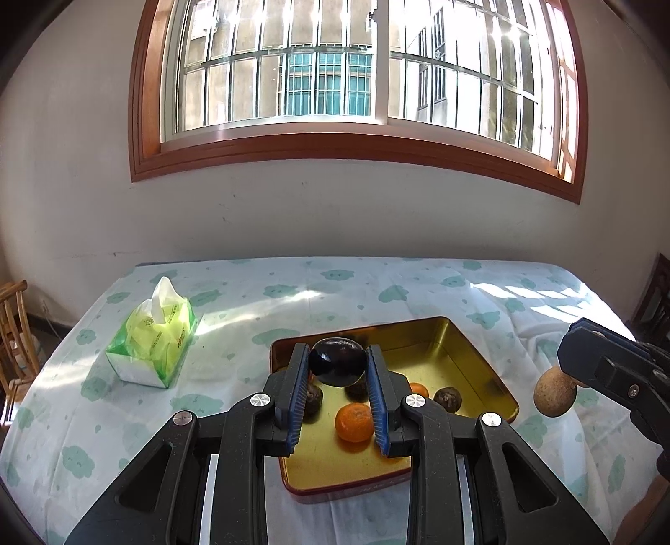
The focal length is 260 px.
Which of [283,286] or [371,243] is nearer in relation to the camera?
[283,286]

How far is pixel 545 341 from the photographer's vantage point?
33.6 cm

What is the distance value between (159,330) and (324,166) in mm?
523

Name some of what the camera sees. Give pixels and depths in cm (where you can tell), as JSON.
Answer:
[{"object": "gold tin tray", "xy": [456, 335], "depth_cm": 30.9}, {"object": "cloud-print tablecloth", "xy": [377, 289], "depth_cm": 48.2}, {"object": "wooden chair", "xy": [15, 330]}, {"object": "dark purple-black round fruit", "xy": [337, 362], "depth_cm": 11.1}, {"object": "green tissue pack", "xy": [153, 335], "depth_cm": 26.3}]

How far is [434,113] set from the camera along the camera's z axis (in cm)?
70.2

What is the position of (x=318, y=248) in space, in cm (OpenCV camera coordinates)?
(-4.9, -9.9, 70.7)

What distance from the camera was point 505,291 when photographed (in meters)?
0.480

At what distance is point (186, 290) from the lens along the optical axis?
45.2 centimetres

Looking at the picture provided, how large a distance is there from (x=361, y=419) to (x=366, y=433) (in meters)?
0.016

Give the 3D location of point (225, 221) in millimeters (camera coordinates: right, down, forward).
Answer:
(-312, -177, 665)

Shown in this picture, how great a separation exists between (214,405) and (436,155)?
694 mm

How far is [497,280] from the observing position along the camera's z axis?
520 millimetres

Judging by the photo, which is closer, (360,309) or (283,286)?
(360,309)

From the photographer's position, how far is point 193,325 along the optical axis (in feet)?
1.149

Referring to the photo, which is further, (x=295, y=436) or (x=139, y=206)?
(x=139, y=206)

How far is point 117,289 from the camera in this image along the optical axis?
1.446 ft

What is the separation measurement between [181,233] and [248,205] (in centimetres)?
24.7

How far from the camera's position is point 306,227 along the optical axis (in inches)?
26.75
